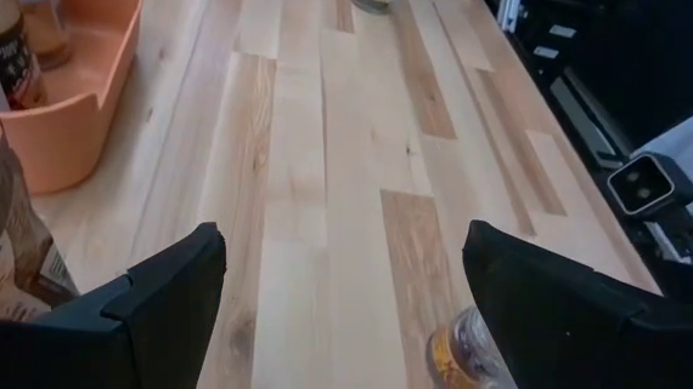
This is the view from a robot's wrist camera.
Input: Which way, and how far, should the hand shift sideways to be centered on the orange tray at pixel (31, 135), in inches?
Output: left by 5.7 in
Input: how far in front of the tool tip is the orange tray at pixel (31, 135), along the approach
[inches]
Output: about 3.4 in
